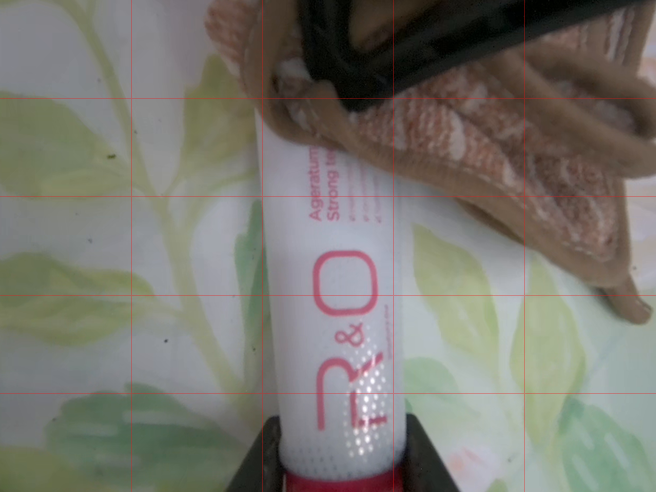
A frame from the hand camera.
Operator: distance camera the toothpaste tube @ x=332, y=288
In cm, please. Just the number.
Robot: 8.2
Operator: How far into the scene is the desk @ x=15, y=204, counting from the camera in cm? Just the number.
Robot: 9.7
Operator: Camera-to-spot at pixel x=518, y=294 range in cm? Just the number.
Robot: 10.9
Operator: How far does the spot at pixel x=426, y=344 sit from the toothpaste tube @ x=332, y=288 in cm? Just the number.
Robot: 4.1
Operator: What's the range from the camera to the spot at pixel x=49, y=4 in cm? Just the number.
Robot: 10.2
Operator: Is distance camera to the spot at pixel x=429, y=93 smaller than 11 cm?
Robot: yes
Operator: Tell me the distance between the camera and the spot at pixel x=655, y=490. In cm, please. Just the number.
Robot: 10.9
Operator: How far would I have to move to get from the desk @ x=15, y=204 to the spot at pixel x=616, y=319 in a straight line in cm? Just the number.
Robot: 18.1
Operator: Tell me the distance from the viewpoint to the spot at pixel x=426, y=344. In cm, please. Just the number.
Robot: 10.5
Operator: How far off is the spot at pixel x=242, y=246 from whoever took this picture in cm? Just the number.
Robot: 10.0
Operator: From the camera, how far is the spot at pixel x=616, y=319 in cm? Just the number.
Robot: 11.2
